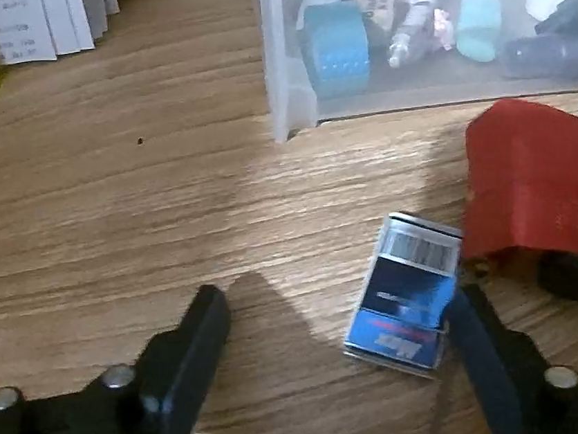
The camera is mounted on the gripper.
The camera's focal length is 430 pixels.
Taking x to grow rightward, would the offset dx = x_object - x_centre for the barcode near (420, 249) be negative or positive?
Positive
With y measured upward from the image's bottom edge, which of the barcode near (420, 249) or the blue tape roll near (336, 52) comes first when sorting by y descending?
The blue tape roll
